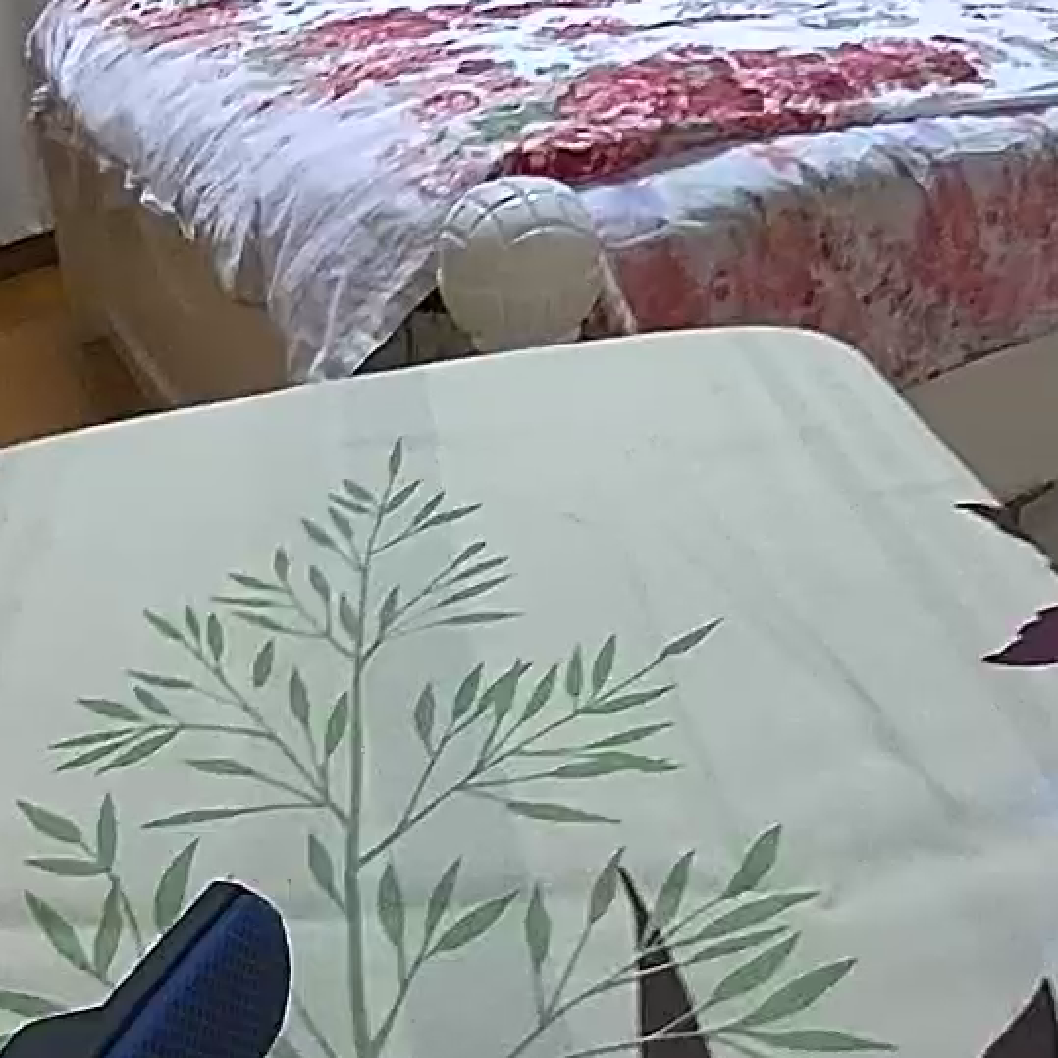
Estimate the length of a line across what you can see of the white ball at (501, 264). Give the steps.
Real size ≈ 8.8 cm
Endpoints: (441, 275), (602, 248)
Size in the image = √((602 - 441)² + (275 - 248)²) = 163 px
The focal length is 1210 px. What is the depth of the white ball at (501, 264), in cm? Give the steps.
Distance from the camera = focal length · real size / size in the image = 1210 · 8.8 / 163 = 65.3 cm
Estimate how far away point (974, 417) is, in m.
1.011
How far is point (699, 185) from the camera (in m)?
0.742
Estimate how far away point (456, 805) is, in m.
0.264
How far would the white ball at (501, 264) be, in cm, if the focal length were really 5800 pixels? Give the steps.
Distance from the camera = focal length · real size / size in the image = 5800 · 8.8 / 163 = 313.1 cm
